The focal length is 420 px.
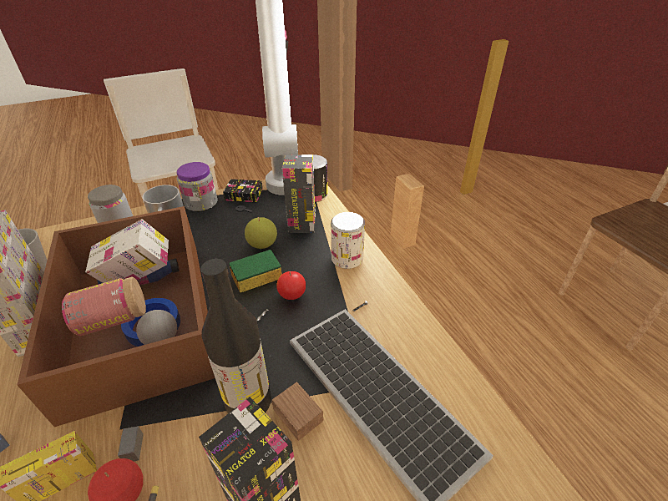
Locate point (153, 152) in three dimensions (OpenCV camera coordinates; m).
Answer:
(-1.041, -0.565, 2.397)

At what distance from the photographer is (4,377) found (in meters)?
0.733

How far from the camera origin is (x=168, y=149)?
242.8cm

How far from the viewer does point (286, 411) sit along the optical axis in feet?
2.120

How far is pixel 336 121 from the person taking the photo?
2.627 meters

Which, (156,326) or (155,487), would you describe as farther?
(156,326)

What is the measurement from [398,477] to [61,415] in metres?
0.526

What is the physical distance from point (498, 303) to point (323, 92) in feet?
5.543

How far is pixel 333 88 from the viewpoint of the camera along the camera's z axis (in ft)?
8.337

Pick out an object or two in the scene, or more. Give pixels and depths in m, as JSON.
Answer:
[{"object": "box", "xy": [243, 190], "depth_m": 1.146}, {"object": "bottle", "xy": [233, 342], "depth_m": 0.545}, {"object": "ball", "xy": [156, 326], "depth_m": 0.711}]

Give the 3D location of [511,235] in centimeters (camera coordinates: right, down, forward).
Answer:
(107.4, -8.8, 251.9)

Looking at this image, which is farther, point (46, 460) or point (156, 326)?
point (156, 326)

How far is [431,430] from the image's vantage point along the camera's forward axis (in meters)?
0.635

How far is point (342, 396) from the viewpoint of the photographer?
2.242ft

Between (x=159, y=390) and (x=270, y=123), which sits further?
(x=270, y=123)

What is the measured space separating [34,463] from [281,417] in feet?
1.087

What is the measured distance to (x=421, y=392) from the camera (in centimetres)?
68.4

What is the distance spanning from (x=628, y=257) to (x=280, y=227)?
7.297ft
